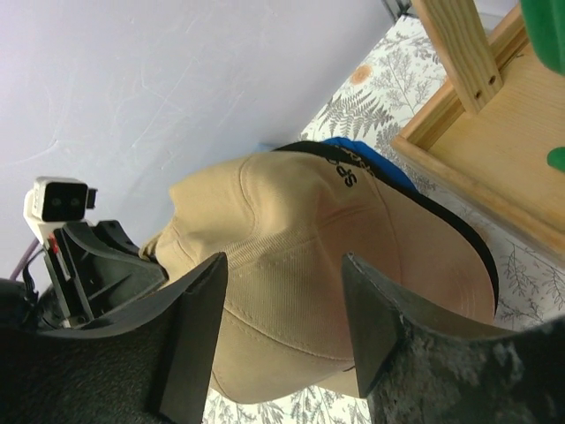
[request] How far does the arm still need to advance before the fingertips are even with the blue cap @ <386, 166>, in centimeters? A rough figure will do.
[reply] 14cm.
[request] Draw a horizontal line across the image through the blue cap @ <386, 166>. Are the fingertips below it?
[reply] Yes.
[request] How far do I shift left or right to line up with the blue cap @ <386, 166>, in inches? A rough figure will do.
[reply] Roughly 3in to the right for the blue cap @ <386, 166>.
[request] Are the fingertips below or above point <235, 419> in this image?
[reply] In the image, the fingertips are above point <235, 419>.
